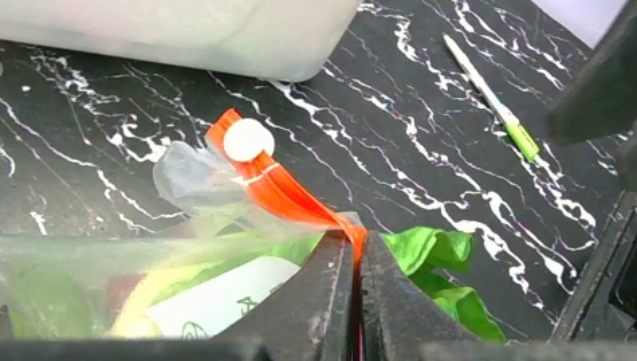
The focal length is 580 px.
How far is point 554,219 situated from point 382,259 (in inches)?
17.94

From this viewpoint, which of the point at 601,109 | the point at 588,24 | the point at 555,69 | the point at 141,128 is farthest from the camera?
the point at 588,24

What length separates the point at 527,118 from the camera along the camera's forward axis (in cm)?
59.2

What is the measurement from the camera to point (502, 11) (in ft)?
2.272

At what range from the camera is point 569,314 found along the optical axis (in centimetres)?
46.8

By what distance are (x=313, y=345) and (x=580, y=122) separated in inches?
6.10

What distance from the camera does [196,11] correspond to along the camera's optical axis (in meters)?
0.411

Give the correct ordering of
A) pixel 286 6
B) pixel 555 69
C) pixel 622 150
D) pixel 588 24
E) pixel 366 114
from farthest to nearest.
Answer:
pixel 588 24 > pixel 555 69 > pixel 366 114 > pixel 286 6 > pixel 622 150

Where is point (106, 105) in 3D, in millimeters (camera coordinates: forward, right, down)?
(441, -156, -56)

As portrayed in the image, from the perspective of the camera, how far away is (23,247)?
14.14 inches

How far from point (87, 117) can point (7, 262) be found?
123 mm

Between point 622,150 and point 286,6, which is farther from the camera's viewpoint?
point 286,6

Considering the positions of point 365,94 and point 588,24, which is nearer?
point 365,94

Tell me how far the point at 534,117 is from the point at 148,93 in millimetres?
386

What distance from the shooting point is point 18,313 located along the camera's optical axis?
1.123 feet

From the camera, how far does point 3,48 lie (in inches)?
17.32

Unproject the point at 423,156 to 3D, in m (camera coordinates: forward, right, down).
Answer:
(0.514, 0.095, -0.022)

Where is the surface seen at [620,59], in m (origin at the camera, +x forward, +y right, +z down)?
(0.188, 0.103, -0.041)

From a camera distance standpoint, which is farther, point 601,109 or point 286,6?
point 286,6

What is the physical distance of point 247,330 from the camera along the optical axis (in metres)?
0.085

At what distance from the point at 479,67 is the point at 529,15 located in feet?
0.516

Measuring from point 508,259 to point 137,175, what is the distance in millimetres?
302

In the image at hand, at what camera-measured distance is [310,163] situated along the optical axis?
1.544ft
